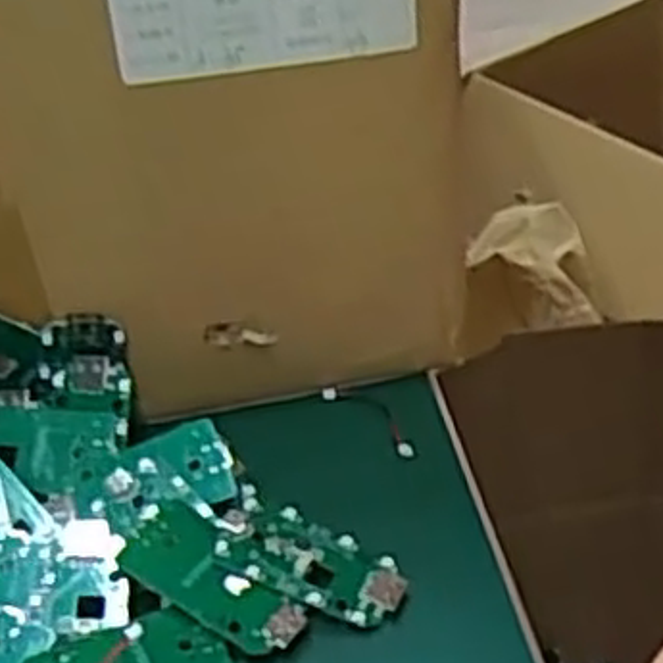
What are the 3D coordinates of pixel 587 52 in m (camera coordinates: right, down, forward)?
(0.331, -0.362, 1.586)

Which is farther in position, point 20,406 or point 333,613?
point 20,406

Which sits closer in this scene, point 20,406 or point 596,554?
point 20,406

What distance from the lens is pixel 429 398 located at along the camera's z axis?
19.72 inches

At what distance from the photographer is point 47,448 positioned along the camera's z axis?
1.476ft

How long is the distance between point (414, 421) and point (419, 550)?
0.234 feet

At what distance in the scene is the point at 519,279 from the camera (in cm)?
124.4

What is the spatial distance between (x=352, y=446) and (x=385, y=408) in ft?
0.082

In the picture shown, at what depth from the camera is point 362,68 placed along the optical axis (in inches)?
16.84

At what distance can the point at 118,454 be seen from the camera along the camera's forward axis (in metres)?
0.446

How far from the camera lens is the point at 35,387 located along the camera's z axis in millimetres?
468

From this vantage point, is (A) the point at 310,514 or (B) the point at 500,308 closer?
(A) the point at 310,514

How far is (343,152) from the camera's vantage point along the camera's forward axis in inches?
17.58

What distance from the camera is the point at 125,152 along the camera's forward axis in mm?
430

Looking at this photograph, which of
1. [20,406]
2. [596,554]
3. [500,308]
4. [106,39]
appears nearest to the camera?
[106,39]

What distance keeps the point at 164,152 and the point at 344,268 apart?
3.25 inches

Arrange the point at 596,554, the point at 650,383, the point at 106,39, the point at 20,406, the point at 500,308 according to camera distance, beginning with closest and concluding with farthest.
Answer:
the point at 106,39
the point at 20,406
the point at 650,383
the point at 596,554
the point at 500,308

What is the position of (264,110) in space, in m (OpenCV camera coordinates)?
(-0.023, -0.076, 0.431)

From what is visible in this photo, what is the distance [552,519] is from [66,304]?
53.6cm

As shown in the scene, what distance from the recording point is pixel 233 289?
47.0 centimetres

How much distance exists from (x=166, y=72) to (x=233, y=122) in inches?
1.15

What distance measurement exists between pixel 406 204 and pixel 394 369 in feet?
0.253

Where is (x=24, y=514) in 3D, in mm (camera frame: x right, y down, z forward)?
(-102, 61, 427)
